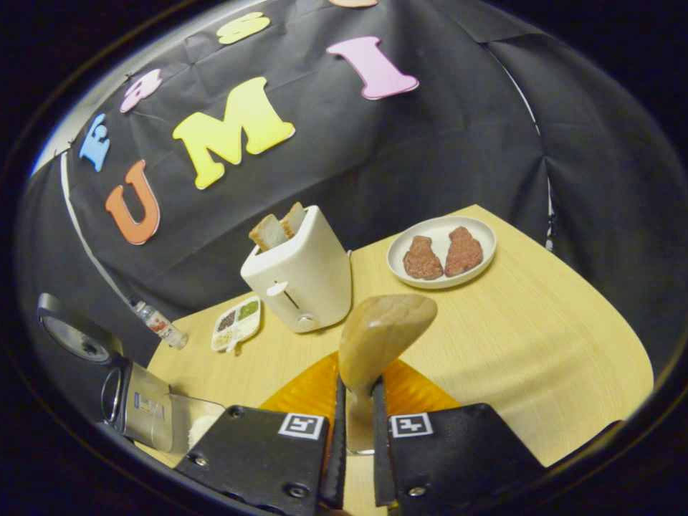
Query: Determine whether the bare tabletop near x=524, y=359 is positioned at a distance of less than 10 cm from the camera. Return a boolean.
Result: False
Query: Report the depth value at point x=198, y=378. Report lengths in cm.
Result: It's roughly 38.2 cm from the lens.
Query: I'd like to know the distance between the bare tabletop near x=524, y=359 and point x=184, y=185. Report lengths in cm.
Result: My estimate is 92.9 cm.
Query: Who's closer to the camera, the toaster near x=301, y=277 or the wooden spoon near x=380, y=336?
Result: That's the wooden spoon.
Query: Please report the distance between the lens and point x=386, y=221. Report lengths in cm.
Result: Roughly 65.3 cm.
Query: i need the depth for the plate near x=442, y=252
Report lengths in cm.
Result: That's 39.5 cm.
